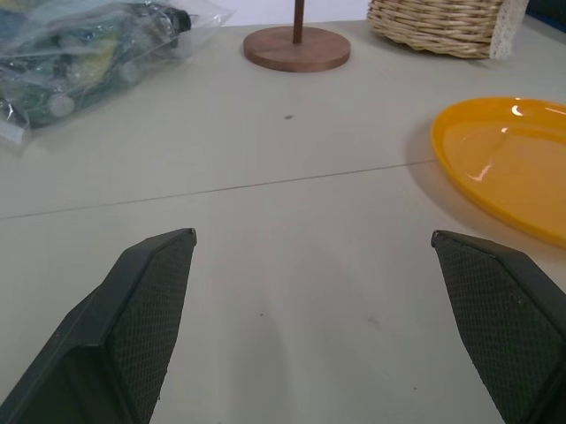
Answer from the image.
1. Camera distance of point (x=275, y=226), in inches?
Measured from the camera, point (x=275, y=226) is 9.1 in away.
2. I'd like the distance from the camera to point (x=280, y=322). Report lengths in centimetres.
Point (x=280, y=322) lies at roughly 17.9 cm from the camera.
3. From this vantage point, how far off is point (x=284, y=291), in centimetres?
Point (x=284, y=291) lies at roughly 19.2 cm from the camera.
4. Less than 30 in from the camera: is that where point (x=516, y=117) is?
yes
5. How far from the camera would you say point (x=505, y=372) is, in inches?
Relative to the camera, point (x=505, y=372) sits at a depth of 2.7 in.
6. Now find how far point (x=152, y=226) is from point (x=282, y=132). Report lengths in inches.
The Euclidean distance from point (x=282, y=132) to point (x=152, y=226) measures 5.8 in.
